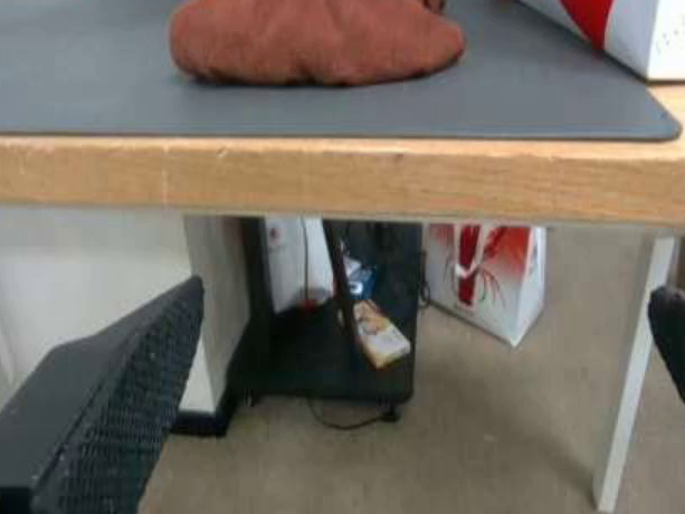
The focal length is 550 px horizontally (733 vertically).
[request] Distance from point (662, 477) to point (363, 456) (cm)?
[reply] The distance is about 59.9 cm.
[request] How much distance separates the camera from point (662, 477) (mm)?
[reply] About 1021 mm.
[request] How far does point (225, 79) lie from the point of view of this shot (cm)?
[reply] It's roughly 29.2 cm from the lens.
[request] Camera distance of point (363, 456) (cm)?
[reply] I'd say 113.2 cm.
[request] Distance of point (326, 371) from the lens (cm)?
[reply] Roughly 121.2 cm from the viewpoint.
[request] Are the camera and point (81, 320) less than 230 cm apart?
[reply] Yes
